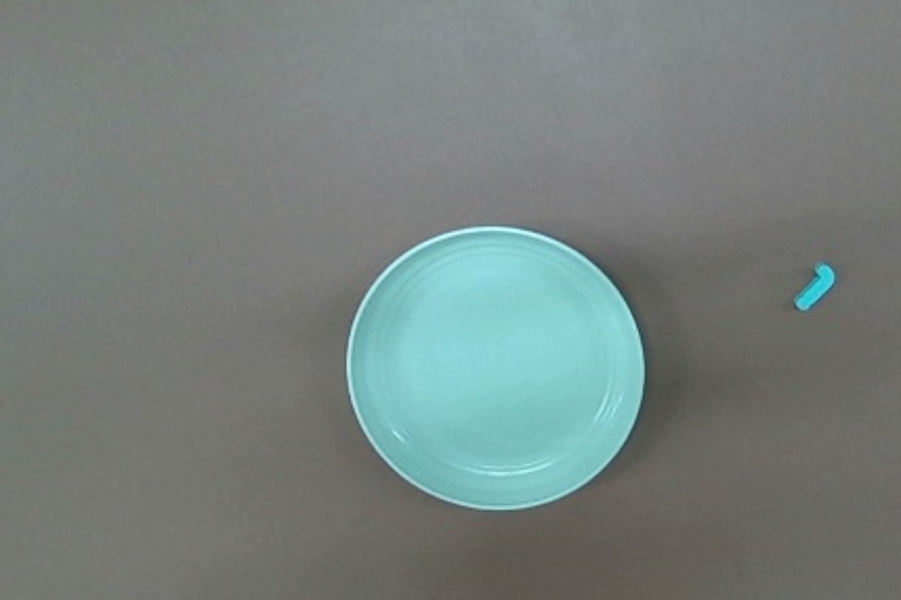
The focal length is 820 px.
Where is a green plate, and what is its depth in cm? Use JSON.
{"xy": [494, 347], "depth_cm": 55.6}
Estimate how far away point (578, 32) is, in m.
0.503
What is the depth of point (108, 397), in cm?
57.6
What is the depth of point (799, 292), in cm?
54.8
